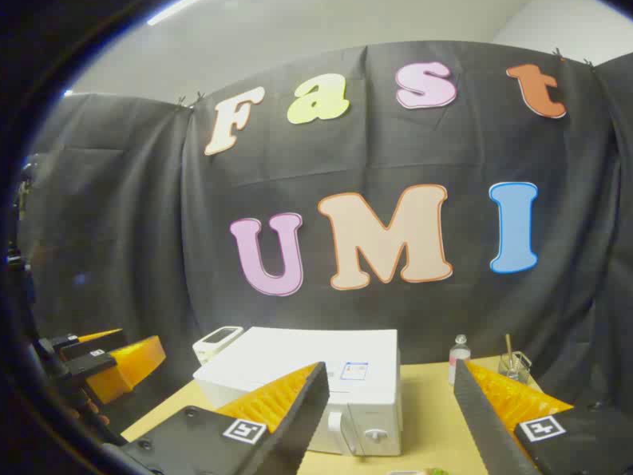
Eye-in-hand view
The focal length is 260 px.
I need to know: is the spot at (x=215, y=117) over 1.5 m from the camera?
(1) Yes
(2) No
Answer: (2) No
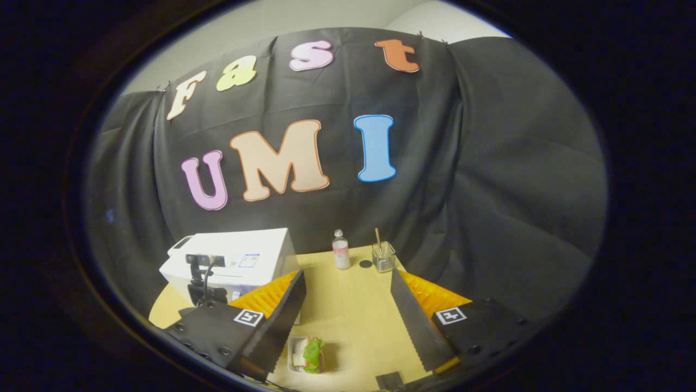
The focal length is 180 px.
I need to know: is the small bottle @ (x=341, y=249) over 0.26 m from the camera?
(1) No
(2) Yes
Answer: (2) Yes
